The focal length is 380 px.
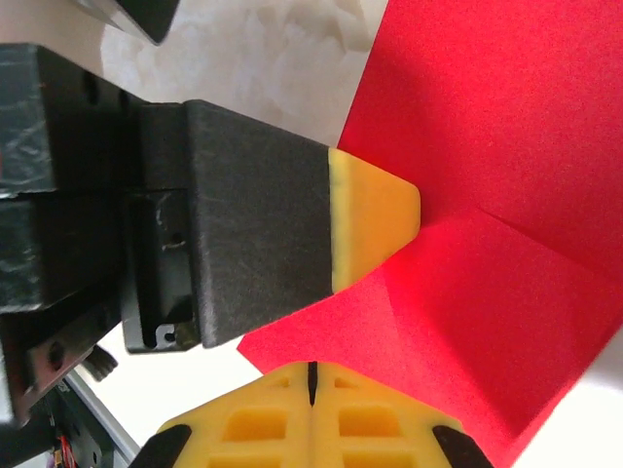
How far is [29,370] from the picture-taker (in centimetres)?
7.0

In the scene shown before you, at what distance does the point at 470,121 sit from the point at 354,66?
44 millimetres

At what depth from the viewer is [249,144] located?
86 mm

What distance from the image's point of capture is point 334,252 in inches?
3.66

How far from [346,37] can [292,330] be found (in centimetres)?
11.3

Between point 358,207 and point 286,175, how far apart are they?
0.019 metres

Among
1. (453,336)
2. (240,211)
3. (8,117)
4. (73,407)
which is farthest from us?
(73,407)

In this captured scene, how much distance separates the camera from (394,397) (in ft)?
0.237

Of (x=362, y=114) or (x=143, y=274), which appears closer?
(x=143, y=274)

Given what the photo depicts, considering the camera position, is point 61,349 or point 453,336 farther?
point 453,336

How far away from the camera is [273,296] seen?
9.2 cm

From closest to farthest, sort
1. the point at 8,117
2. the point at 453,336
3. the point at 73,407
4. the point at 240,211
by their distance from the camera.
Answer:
the point at 8,117
the point at 240,211
the point at 453,336
the point at 73,407

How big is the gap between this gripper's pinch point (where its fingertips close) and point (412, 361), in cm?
5.0

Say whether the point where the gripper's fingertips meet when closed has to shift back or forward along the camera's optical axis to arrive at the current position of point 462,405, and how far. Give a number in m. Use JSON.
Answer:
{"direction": "forward", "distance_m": 0.027}

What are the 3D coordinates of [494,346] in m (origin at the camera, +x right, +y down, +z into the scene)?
(0.054, 0.032, 0.112)

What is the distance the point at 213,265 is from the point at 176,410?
184 millimetres

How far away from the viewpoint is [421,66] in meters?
0.114

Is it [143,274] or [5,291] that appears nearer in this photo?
[5,291]

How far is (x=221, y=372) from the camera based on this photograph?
19.8cm

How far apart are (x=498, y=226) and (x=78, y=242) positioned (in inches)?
4.07

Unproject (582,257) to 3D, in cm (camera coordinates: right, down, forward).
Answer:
(6.8, 0.5, 9.6)

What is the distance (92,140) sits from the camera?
0.075 metres

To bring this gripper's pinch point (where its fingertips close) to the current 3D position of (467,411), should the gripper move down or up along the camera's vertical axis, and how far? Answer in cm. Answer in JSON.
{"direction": "down", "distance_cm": 1.9}

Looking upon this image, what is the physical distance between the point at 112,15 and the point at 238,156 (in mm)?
55

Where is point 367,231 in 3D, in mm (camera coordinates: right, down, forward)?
(14, -2, 98)

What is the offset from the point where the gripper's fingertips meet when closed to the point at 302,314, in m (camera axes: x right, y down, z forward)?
(-0.004, -0.004, 0.064)

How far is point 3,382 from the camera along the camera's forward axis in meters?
0.065
